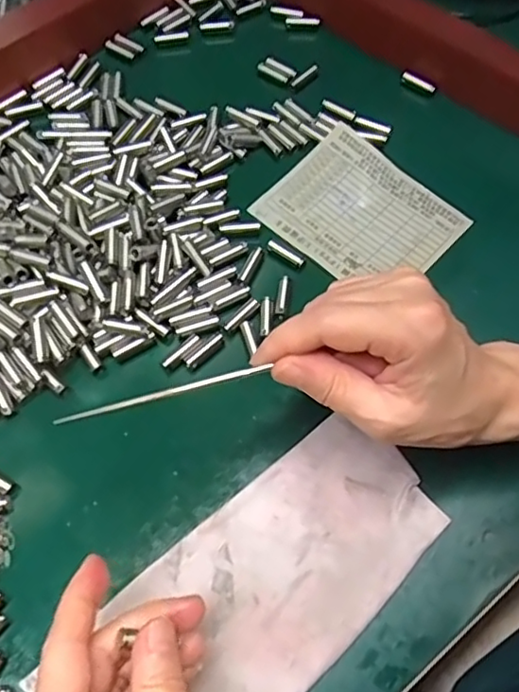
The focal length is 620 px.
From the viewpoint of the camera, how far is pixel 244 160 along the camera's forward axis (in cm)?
41.0

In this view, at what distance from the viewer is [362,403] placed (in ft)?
0.821

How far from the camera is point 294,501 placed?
1.003ft

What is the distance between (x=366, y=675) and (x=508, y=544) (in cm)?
9.1

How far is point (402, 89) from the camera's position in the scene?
43.8 cm

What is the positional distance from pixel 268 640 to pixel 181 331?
0.163 m

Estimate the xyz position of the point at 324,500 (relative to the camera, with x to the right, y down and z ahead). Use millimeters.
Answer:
(32, 76, 305)

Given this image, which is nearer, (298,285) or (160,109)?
(298,285)

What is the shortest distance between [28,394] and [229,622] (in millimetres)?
156

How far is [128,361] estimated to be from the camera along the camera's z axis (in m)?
0.345

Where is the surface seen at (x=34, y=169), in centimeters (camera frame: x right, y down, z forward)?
(-13.8, -10.8, 39.1)

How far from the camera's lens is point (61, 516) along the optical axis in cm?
31.0

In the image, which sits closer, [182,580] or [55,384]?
[182,580]

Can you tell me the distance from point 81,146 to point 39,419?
0.181 m

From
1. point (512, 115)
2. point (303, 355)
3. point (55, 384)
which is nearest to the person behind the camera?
point (303, 355)

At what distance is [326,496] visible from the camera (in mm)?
306

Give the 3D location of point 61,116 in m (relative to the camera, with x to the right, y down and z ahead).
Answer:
(-0.130, -0.150, 0.419)

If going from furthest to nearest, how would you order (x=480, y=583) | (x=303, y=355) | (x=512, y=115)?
(x=512, y=115)
(x=480, y=583)
(x=303, y=355)

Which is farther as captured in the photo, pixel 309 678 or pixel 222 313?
pixel 222 313

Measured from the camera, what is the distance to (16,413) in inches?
13.13

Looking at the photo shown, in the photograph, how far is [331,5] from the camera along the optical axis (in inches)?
17.25

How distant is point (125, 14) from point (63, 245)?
203 millimetres

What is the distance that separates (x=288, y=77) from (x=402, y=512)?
302 mm
